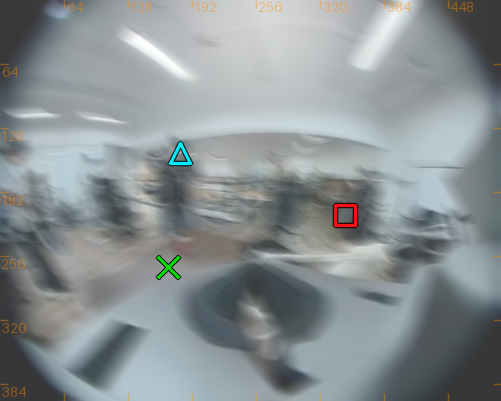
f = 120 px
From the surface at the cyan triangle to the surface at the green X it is 1.19 m.
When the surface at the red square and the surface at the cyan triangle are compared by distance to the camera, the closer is the surface at the cyan triangle.
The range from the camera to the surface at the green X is 0.44 m.
